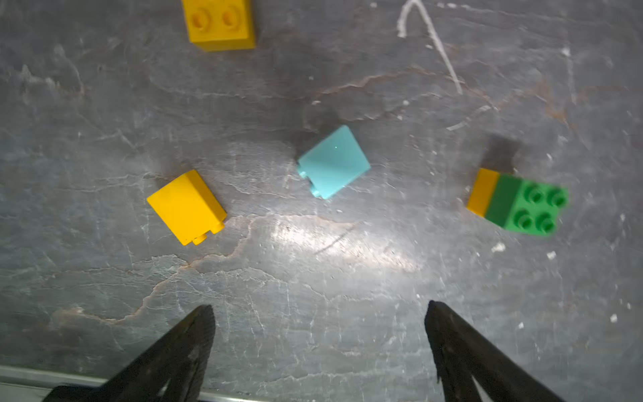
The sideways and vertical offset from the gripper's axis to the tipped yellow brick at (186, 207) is 9.0 centimeters left and 1.2 centimeters up.
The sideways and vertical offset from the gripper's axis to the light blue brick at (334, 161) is 0.9 centimeters right and 3.7 centimeters up.
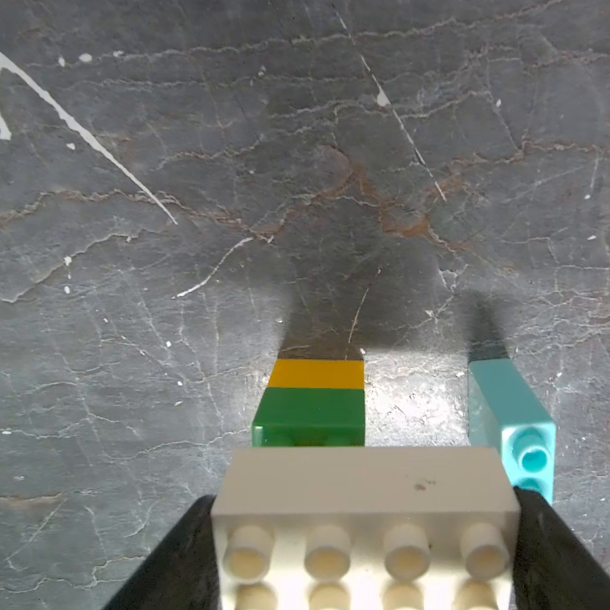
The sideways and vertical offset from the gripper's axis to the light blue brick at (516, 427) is 4.1 centimeters right and 0.1 centimeters up.
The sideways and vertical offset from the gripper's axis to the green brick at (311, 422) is 1.6 centimeters left and 0.2 centimeters up.
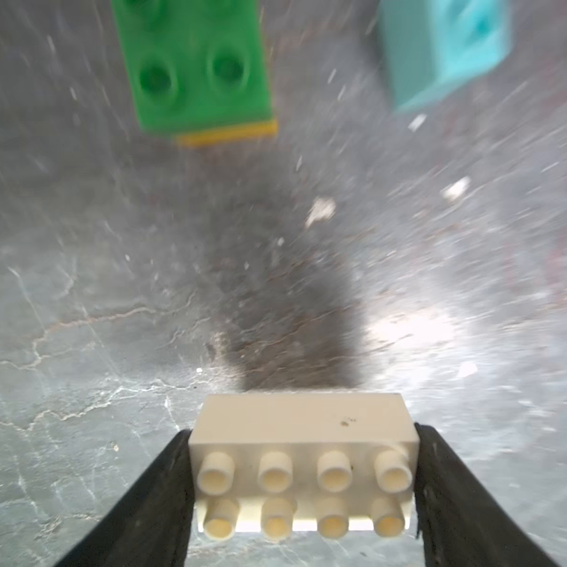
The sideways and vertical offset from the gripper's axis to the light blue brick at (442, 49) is 3.2 centimeters right and 9.8 centimeters up.
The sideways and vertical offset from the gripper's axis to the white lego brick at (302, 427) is 0.1 centimeters left and 1.2 centimeters up.
